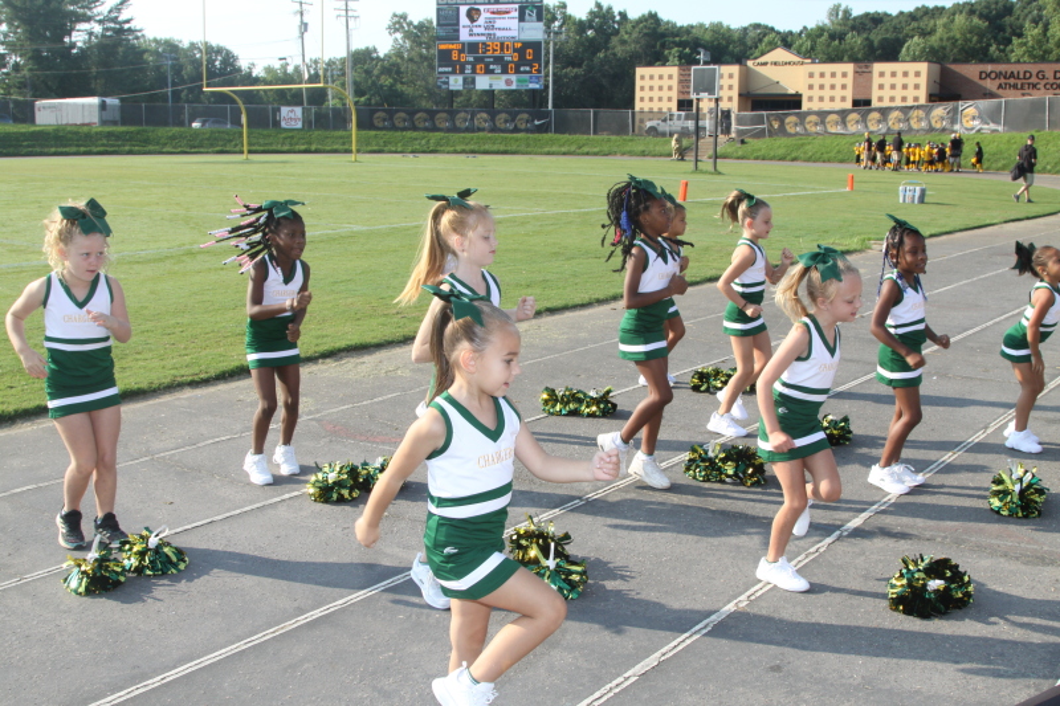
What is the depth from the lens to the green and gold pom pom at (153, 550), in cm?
492.2
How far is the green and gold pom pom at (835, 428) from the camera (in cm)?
703.1
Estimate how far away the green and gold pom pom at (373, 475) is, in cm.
602.3
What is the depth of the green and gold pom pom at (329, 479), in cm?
589.5
